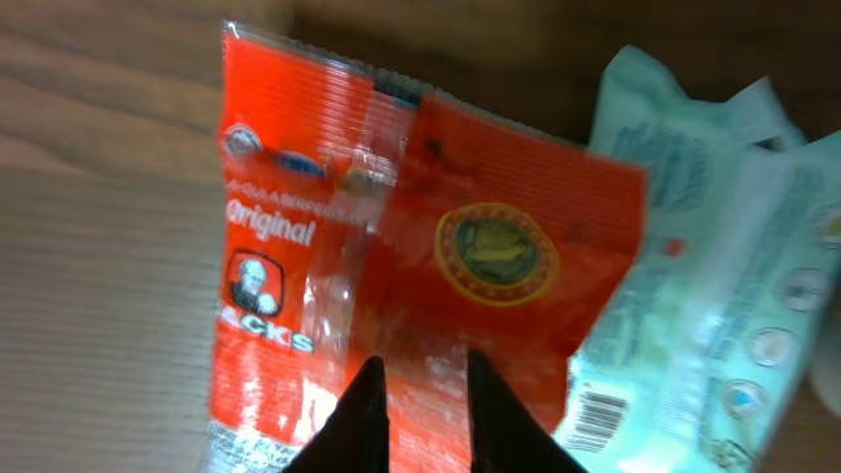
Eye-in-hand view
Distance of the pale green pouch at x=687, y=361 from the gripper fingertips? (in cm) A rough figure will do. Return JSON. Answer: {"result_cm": 8}
